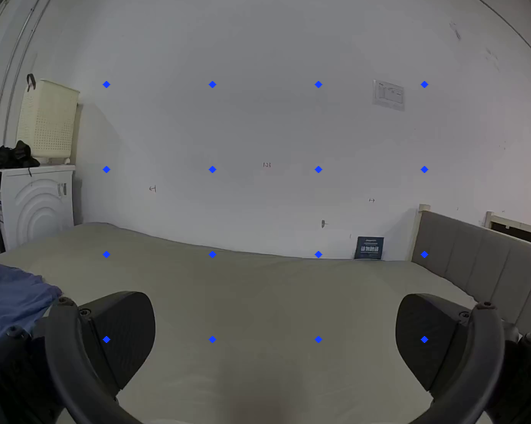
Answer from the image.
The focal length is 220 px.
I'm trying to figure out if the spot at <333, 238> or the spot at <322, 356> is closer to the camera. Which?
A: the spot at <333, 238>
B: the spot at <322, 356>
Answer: B
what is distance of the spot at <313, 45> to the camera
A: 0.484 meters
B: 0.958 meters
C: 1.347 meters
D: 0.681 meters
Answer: B
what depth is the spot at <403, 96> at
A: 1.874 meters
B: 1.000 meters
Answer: B
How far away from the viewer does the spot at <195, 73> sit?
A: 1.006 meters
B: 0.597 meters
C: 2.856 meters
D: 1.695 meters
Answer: A
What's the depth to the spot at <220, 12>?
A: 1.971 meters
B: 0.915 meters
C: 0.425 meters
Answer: B
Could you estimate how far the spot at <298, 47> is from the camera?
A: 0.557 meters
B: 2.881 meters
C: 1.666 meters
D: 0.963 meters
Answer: D
